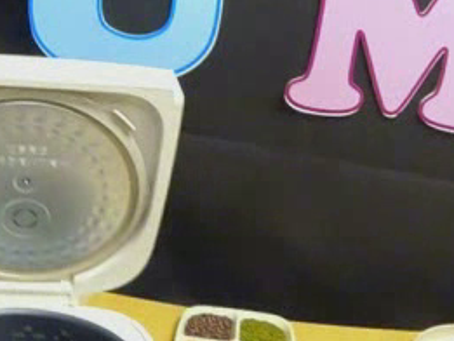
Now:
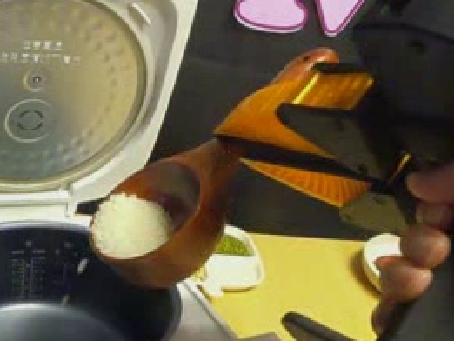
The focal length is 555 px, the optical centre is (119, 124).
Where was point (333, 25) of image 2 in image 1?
[392, 106]
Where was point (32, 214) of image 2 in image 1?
[33, 302]
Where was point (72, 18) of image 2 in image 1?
[53, 124]
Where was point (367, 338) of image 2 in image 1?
out of view
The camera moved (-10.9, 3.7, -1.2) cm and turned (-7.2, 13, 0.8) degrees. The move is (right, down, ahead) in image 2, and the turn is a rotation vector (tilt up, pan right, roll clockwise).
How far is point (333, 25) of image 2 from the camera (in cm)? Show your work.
Same point in image 1: (392, 106)
Lens distortion: too large to triangulate
Depth by eye ≈ 79.1 cm
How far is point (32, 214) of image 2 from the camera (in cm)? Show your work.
Same point in image 1: (33, 302)
Lens distortion: too large to triangulate
Depth by eye ≈ 48.9 cm
